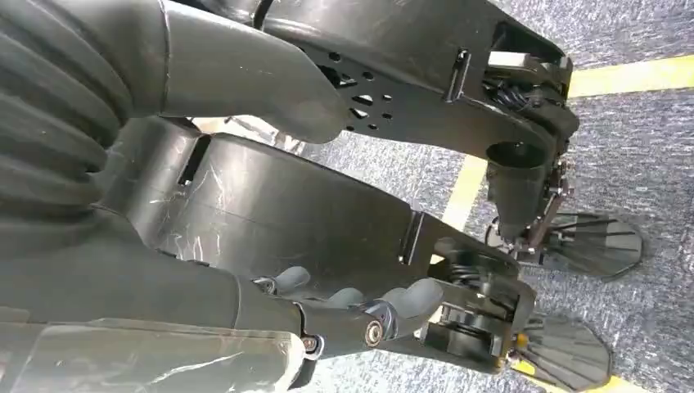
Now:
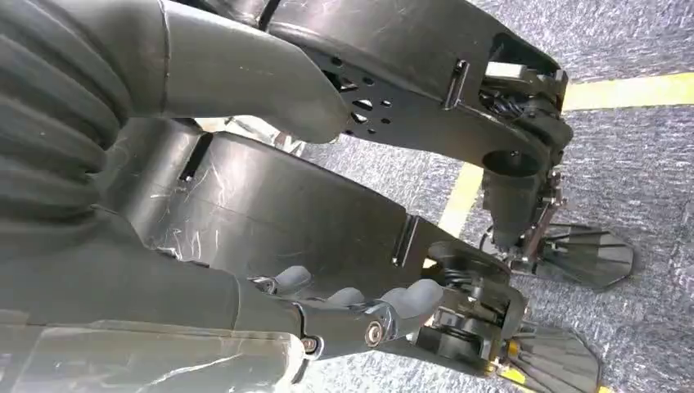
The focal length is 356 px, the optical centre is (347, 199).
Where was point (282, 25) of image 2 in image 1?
[278, 21]
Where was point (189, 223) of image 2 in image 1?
[190, 228]
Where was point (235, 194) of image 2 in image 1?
[235, 197]
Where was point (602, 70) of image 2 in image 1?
[605, 55]
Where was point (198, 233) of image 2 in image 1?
[199, 238]
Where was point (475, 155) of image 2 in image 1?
[479, 147]
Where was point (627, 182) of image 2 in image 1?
[633, 169]
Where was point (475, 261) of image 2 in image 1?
[483, 256]
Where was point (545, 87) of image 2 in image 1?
[550, 75]
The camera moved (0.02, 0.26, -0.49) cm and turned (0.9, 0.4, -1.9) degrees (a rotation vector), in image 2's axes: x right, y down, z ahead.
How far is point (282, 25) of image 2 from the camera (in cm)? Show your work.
Match in image 1: (278, 21)
Lens distortion: small
With the camera's turn undone = (278, 21) rotated by (-0.9, -0.4, 1.9) degrees = (282, 25)
Parallax in x = 282 - 282 = 0 px, too small to triangulate
Estimated depth ≈ 23.9 cm
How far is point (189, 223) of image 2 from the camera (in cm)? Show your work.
Match in image 1: (190, 228)
Lens distortion: small
With the camera's turn undone = (190, 228) rotated by (-0.9, -0.4, 1.9) degrees = (186, 228)
Parallax in y = 228 - 223 = 5 px, too small to triangulate
Estimated depth ≈ 20.4 cm
